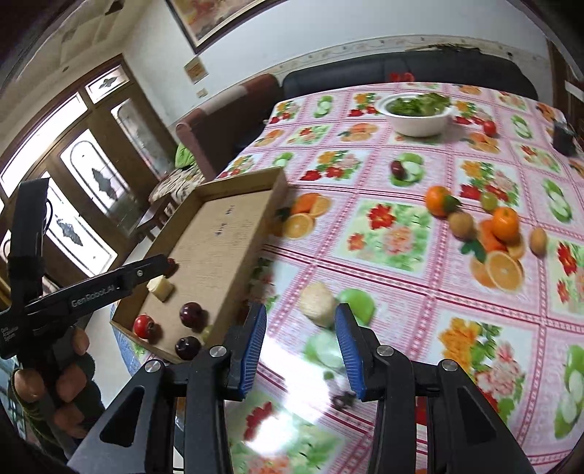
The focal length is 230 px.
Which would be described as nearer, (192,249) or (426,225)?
(426,225)

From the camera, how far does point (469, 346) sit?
12.5 centimetres

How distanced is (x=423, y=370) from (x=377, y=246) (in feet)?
0.555

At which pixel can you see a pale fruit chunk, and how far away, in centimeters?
[318,300], 17.3 centimeters

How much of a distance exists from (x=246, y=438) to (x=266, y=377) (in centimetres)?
6.1

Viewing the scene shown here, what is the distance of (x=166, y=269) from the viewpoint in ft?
0.595

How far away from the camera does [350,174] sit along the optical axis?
318 mm

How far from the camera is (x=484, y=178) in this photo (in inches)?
8.43

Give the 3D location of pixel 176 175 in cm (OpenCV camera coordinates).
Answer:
(-142.4, -89.0, 224.9)

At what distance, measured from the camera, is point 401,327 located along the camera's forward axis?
16.1 cm

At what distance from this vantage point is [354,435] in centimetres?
11.7

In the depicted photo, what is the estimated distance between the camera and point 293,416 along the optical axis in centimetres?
14.1

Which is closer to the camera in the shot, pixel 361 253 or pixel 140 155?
pixel 361 253

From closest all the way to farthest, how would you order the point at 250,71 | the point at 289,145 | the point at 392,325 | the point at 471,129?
the point at 392,325
the point at 471,129
the point at 289,145
the point at 250,71

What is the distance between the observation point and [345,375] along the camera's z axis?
15.3 centimetres

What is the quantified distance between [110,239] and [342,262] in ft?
10.724

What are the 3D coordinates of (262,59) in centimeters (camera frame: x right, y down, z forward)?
(-31.3, -170.1, 143.2)

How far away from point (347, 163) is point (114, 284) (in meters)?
0.346
